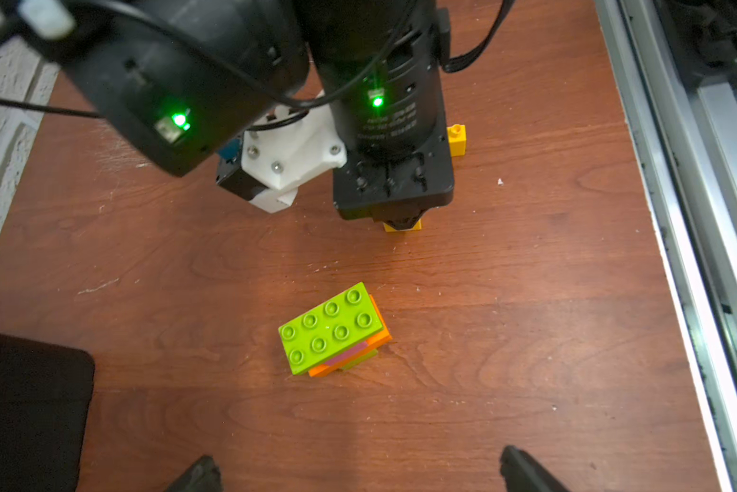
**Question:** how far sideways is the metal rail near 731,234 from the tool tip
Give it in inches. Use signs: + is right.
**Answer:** +10.4

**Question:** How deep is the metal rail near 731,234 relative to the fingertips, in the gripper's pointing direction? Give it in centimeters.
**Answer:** 15.8

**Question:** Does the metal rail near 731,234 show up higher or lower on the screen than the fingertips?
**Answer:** higher

